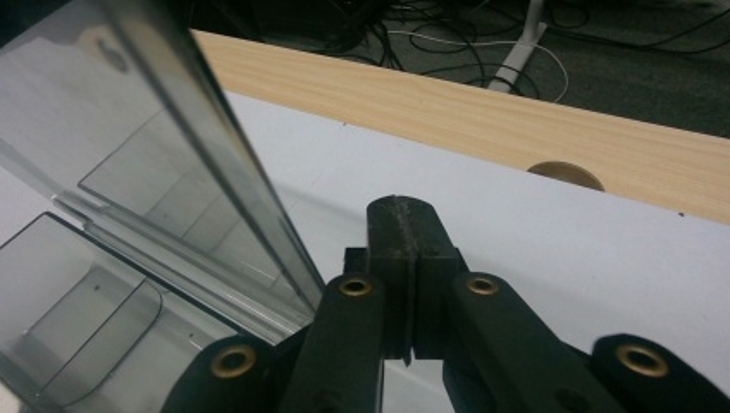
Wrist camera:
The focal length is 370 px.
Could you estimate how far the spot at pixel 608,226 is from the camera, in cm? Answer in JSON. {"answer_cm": 19}
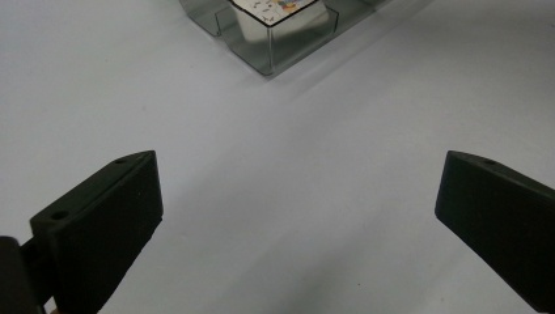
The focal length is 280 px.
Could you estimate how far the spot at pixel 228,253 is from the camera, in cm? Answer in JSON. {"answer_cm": 14}
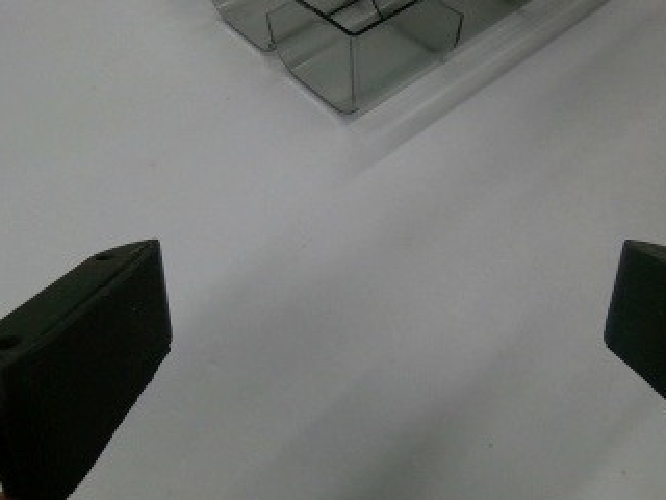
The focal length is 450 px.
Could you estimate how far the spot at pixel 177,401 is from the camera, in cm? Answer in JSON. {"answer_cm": 14}
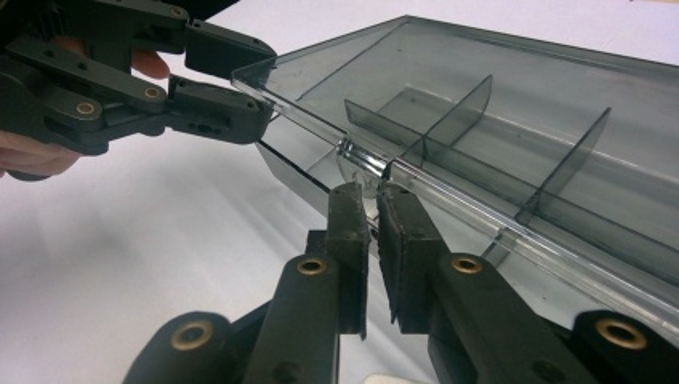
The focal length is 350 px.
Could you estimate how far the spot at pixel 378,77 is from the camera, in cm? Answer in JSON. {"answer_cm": 22}
